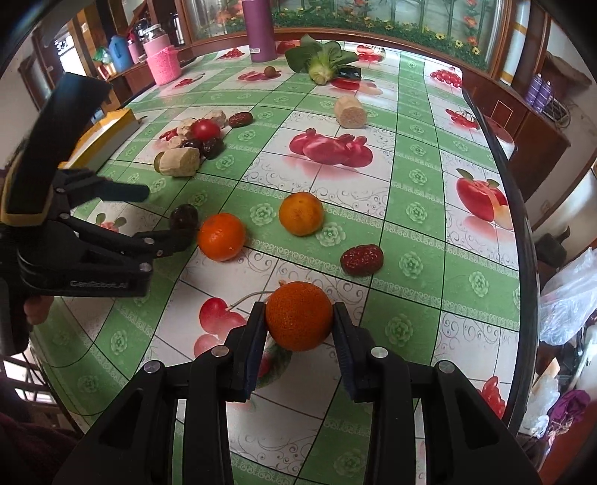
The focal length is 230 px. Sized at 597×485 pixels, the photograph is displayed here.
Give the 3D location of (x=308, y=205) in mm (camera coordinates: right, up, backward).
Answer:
(8, 30, -156)

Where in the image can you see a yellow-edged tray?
[108, 131]

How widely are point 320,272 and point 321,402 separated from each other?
3.51 inches

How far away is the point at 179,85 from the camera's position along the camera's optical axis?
385 mm

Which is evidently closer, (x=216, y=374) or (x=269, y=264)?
(x=216, y=374)

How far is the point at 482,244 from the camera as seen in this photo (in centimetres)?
16.1

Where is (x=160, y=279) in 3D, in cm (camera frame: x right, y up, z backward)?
(-11.0, -2.5, -16.2)

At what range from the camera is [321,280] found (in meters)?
0.157

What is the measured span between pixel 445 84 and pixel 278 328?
0.575 metres

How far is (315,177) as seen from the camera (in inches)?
7.97

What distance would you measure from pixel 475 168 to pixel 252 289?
28.8cm

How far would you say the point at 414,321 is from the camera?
0.138 m

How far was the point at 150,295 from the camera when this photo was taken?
0.513 feet

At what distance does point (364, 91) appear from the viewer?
0.968ft

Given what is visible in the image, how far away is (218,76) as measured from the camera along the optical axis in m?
0.375

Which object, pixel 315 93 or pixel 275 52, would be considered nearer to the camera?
pixel 315 93

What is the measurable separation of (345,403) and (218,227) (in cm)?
14.2

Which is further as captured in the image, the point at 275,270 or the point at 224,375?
the point at 275,270

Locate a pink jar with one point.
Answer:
[162,63]
